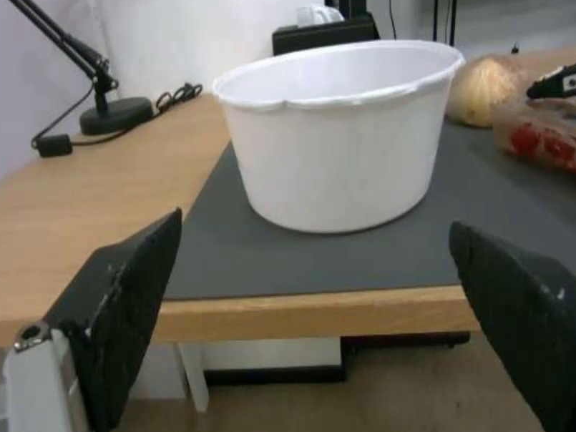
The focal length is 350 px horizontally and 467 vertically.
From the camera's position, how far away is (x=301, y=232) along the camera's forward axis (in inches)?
11.93

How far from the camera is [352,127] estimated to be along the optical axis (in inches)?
9.63

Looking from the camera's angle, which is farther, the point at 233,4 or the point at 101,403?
the point at 233,4

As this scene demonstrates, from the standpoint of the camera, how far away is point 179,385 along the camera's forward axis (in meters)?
1.146

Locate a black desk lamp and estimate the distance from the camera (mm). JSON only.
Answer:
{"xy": [102, 81], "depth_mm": 682}

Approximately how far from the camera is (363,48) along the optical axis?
41.0 cm

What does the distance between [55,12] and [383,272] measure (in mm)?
875

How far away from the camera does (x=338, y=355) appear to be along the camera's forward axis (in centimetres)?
110.0

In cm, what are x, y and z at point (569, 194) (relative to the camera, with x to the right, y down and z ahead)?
(23.9, -1.4, 29.5)

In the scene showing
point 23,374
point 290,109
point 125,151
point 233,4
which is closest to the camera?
point 23,374

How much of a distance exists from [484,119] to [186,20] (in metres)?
0.657

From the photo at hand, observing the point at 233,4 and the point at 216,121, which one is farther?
the point at 233,4

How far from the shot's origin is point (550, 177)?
1.048 ft

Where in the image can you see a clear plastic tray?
(567, 144)

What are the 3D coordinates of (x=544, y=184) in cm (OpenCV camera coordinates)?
(23.0, -2.1, 31.2)

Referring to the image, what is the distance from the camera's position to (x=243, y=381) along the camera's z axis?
3.818ft

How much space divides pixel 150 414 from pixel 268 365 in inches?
16.20

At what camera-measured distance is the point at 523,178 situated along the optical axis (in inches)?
12.72

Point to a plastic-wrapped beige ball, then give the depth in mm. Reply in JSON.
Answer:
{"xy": [484, 90], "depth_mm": 418}

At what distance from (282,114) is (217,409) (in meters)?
1.036
